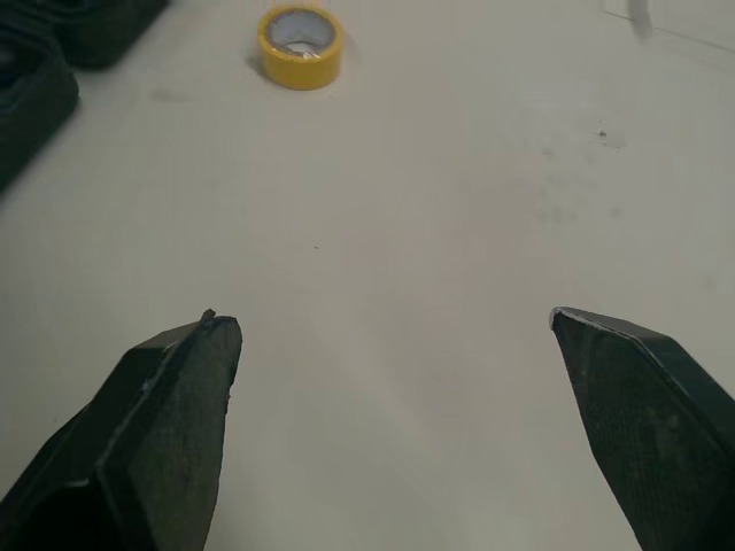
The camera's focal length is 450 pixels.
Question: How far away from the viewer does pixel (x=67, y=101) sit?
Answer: Close to 20.9cm.

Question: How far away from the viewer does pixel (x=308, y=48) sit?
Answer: Close to 24.3cm.

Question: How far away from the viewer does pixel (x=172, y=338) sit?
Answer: Close to 7.8cm.

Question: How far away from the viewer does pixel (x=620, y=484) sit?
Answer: Close to 7.5cm.

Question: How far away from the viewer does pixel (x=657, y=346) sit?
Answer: Close to 7.1cm.

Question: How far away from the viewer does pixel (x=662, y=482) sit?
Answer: Close to 6.5cm.

